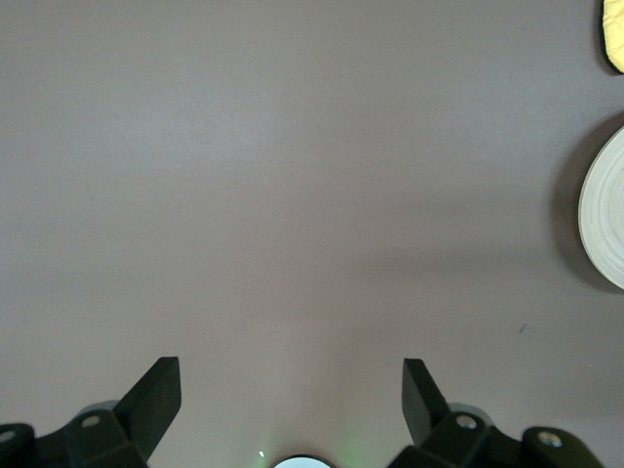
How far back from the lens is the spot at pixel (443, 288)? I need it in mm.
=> 628 mm
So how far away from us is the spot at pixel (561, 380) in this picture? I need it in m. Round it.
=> 0.65 m
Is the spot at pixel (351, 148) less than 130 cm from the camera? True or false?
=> True
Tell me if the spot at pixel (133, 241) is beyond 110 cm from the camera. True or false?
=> False
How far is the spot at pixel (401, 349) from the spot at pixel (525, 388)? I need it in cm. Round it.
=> 23 cm
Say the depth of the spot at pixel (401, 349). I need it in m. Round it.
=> 0.65 m
